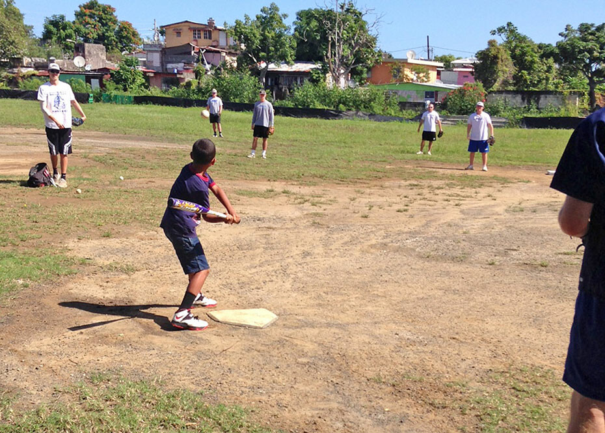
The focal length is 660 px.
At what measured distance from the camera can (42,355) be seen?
4852 mm

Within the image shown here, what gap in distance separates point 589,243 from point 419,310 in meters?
3.60

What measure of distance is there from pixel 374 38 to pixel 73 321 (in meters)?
65.7

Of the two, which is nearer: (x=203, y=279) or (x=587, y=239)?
(x=587, y=239)

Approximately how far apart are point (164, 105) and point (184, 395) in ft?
154

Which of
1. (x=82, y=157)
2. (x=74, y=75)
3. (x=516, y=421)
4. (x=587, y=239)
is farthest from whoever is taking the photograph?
(x=74, y=75)

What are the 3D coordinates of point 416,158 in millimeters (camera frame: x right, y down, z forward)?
(3444, -1756, 20141)

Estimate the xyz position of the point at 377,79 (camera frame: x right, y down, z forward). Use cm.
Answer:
(899, -1635, 7944)

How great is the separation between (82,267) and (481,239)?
5215 mm

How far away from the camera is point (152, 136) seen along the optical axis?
2394 centimetres

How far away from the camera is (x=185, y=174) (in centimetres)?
556

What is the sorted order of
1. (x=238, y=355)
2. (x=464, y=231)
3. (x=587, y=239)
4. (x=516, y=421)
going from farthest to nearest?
(x=464, y=231) → (x=238, y=355) → (x=516, y=421) → (x=587, y=239)

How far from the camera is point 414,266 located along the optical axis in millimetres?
7660

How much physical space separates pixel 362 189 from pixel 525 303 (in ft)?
24.6

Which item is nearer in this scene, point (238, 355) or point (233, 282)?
point (238, 355)

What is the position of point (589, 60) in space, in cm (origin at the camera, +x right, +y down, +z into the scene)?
(2260, -1229, 5225)

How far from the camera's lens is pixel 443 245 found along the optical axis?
8711 mm

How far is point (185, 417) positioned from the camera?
3.94 meters

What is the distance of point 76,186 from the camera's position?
1222 centimetres

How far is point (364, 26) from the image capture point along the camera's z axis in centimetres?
6625

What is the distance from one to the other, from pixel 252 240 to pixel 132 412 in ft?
16.3

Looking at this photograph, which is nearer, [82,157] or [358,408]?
[358,408]

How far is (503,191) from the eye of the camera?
45.7 feet
